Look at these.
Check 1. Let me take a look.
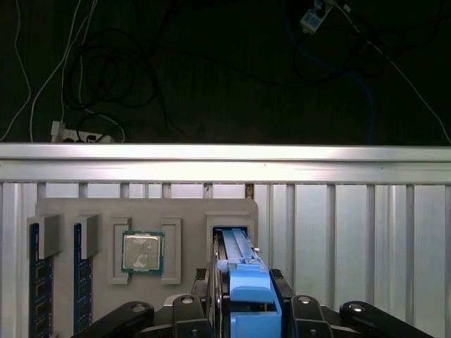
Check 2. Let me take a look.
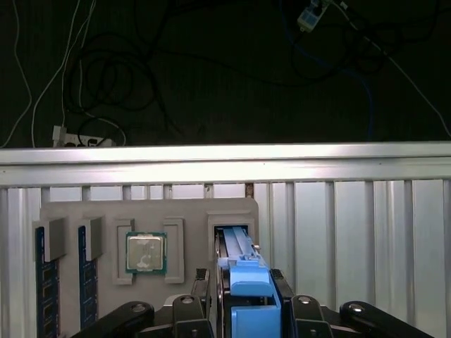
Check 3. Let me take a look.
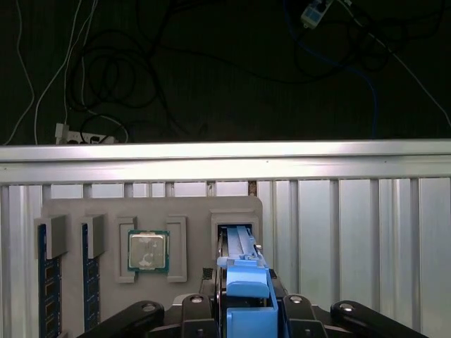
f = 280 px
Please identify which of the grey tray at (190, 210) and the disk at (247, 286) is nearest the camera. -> disk
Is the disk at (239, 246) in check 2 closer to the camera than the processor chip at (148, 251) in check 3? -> yep
